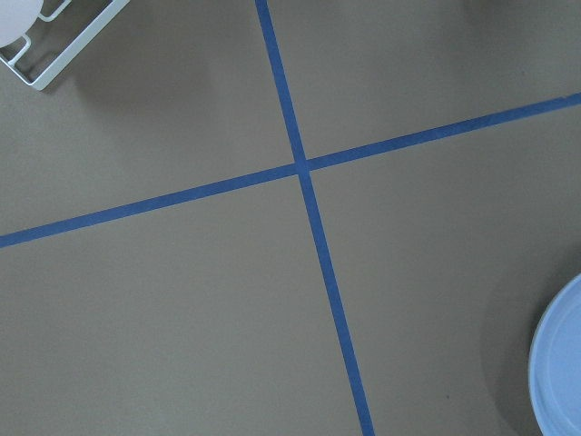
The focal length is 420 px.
lens-to-spot at (88, 260) distance	37 cm
distance from camera to the spot at (504, 382)	37 cm
sensor-to-spot at (90, 191) distance	37 cm
the spot at (124, 253) distance to camera	37 cm
